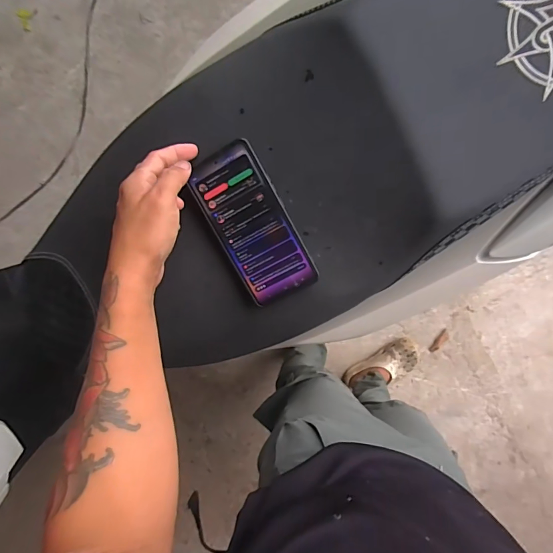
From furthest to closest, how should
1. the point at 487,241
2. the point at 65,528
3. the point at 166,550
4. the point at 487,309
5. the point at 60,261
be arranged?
1. the point at 487,309
2. the point at 60,261
3. the point at 487,241
4. the point at 166,550
5. the point at 65,528

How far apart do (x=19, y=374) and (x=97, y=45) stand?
942 millimetres

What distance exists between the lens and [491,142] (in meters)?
0.335

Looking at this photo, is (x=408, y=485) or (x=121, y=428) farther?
(x=408, y=485)

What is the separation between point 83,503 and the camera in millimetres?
267

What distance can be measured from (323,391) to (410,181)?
356mm

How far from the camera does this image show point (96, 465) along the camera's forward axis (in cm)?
27.6

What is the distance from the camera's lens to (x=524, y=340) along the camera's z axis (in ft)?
4.039

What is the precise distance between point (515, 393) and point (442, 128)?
1.202 meters

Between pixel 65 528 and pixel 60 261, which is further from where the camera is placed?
pixel 60 261

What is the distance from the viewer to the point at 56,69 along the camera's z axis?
1081 millimetres

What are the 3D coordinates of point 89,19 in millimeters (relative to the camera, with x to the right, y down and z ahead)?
(-536, -734, 1087)

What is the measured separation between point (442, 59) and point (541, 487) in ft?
5.018

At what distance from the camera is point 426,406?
4.040ft

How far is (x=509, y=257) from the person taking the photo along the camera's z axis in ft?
1.305

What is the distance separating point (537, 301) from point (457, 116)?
1139mm

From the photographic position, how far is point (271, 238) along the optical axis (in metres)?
0.393

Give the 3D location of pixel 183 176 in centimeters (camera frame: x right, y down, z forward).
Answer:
(-8.3, -8.9, 34.1)

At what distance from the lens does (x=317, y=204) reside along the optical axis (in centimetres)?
38.4

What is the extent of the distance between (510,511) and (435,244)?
1320 mm

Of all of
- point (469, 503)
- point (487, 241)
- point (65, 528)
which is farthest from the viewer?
point (487, 241)

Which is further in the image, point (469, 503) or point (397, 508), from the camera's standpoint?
point (469, 503)

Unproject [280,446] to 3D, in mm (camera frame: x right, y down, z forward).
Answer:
(5, 215, 486)
